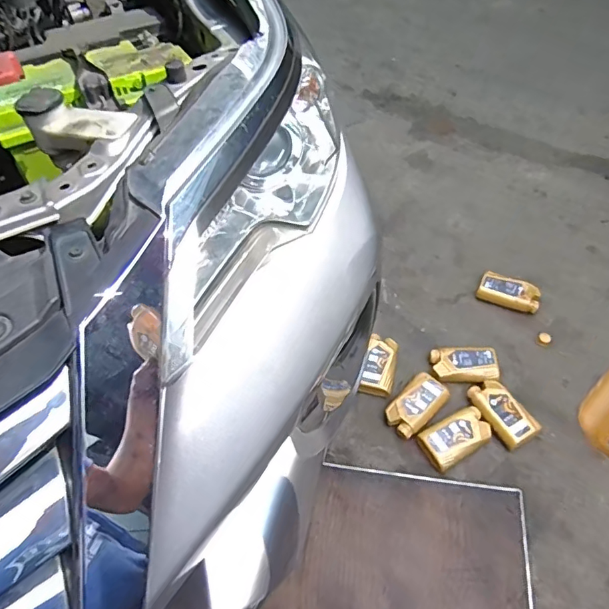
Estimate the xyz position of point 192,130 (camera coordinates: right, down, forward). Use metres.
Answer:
(-0.112, -0.173, 0.479)

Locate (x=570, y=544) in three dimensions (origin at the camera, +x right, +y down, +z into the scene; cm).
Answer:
(72.1, 65.2, 132.3)

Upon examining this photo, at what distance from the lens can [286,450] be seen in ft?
2.07

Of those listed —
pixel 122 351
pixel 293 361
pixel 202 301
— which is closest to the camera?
pixel 122 351

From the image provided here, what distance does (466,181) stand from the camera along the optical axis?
226.2cm

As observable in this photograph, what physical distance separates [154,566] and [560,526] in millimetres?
1302

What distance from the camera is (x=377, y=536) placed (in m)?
1.37

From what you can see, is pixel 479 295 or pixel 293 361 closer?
pixel 293 361

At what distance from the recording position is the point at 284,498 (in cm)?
63.6

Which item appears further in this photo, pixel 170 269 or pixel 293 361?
pixel 293 361

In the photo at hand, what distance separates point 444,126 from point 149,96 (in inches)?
89.52

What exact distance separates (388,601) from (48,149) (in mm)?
1305

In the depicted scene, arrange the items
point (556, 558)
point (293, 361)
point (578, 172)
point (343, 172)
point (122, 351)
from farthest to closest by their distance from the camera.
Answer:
point (578, 172), point (556, 558), point (343, 172), point (293, 361), point (122, 351)

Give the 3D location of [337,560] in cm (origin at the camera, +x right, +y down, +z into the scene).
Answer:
(9.1, 70.2, 133.6)

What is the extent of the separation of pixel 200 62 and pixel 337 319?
13.92 inches

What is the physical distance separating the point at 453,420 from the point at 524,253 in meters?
0.90

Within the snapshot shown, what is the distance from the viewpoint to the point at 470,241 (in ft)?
6.66

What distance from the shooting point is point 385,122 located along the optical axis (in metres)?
2.61

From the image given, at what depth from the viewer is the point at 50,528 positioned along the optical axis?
419 mm

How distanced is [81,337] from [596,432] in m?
0.37

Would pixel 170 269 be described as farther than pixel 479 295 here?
No

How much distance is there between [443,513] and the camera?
137.5 centimetres

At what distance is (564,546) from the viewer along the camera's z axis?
52.16 inches
